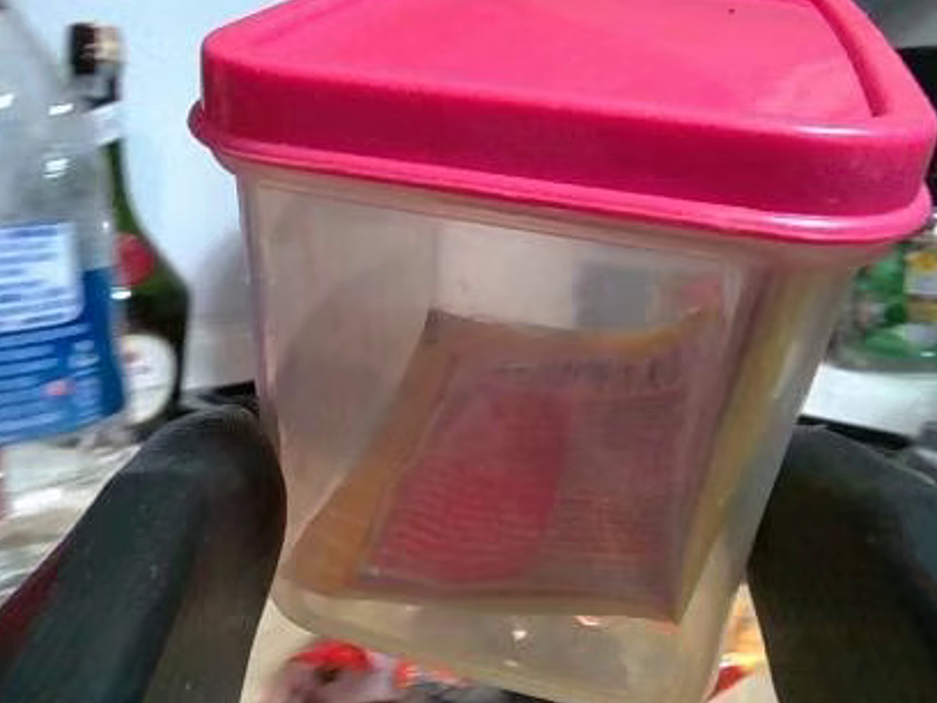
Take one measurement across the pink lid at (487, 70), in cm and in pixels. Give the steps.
Physical size ≈ 6.2 cm
Edges: (210, 36), (935, 127)
Size in pixels = √((935 - 210)² + (127 - 36)²) = 731 px
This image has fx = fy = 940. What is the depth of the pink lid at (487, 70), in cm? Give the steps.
Distance = focal length × physical size / size in pixels = 940 × 6.2 / 731 = 8.0 cm
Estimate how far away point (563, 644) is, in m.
0.109
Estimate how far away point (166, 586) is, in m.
0.065
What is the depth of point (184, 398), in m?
0.627
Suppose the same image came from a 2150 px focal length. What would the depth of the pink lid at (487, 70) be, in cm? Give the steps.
Distance = focal length × physical size / size in pixels = 2150 × 6.2 / 731 = 18.2 cm
